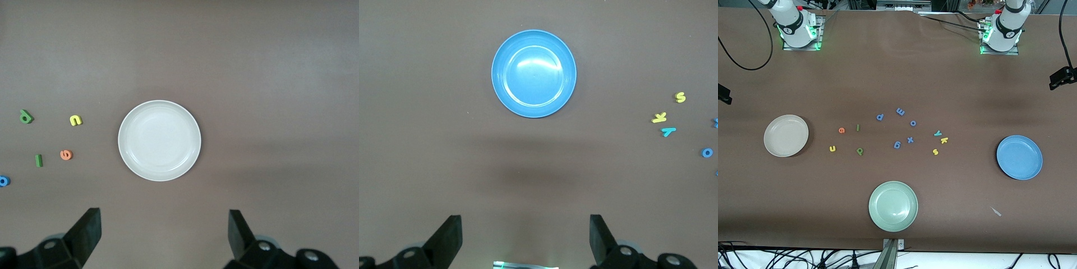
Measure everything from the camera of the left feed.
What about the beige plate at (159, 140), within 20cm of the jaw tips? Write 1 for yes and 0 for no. 0
